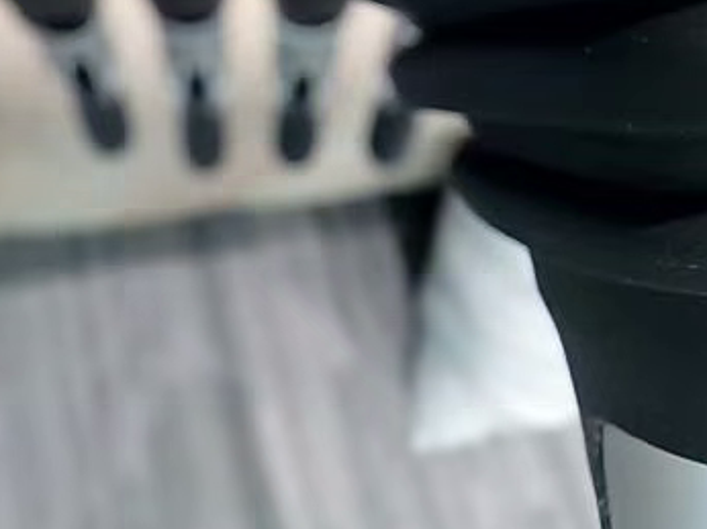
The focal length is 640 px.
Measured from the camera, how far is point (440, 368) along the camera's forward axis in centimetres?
71.3

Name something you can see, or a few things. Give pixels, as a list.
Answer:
- white cushion (483, 344)

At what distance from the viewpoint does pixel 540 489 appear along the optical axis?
28.88 inches

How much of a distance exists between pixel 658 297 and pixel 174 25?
0.12 meters

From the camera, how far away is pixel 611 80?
6.9 centimetres

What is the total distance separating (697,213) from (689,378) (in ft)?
0.10

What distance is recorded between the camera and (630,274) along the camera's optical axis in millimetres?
81

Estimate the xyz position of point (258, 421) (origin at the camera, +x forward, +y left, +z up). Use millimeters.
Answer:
(648, 99, -163)

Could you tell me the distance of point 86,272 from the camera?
62.0 cm

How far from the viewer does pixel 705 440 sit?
3.91 inches

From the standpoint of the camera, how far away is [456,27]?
0.261ft

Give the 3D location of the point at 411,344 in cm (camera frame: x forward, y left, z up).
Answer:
(71.9, -6.2, -8.8)

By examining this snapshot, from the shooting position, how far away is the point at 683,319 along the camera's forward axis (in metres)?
0.09
